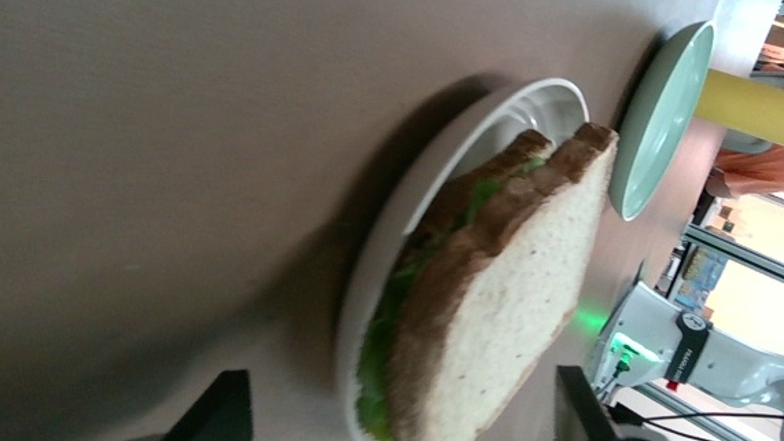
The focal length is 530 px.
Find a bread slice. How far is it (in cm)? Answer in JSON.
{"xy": [492, 301], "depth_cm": 19.4}
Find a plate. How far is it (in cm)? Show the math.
Location: (637, 143)
Edges: (616, 209), (699, 24)
Span in the image = √((699 - 616)² + (209 - 24)²) = 203 px
True span ≈ 17.1 cm
Distance = focal length × true span / span in the image = 530 × 17.1 / 203 = 44.6 cm
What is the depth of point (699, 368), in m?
0.88
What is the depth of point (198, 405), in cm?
12.8
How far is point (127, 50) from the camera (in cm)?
11.2
